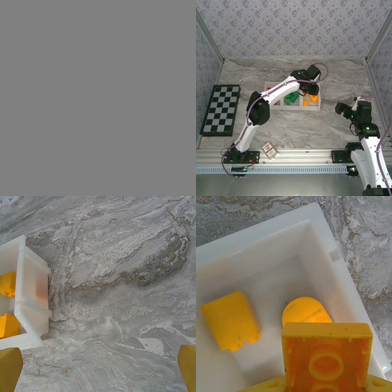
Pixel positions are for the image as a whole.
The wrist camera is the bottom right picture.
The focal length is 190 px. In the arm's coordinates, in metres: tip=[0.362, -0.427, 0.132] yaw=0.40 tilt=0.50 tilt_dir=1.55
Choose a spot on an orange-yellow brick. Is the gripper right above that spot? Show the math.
Orange-yellow brick: pixel (327, 362)
Going straight down, the gripper lands at: (324, 386)
Offset right in the image ≈ -0.003 m
Offset up in the image ≈ 0.016 m
Image right, in the arm's axes = (cos(yaw), sin(yaw)) = (cos(0.40), sin(0.40)) = (0.921, 0.389)
Image up, in the arm's axes = (-sin(yaw), cos(yaw)) = (-0.389, 0.921)
Move = offset right × image right + offset up × image up = -0.003 × (0.921, 0.389) + 0.016 × (-0.389, 0.921) = (-0.009, 0.014) m
Target = tip + move = (0.362, -0.427) + (-0.009, 0.014) = (0.353, -0.413) m
Length of the move = √((-0.009)² + 0.014²) = 0.017 m
Lined up (within 0.02 m)? 0.017 < 0.02, so yes
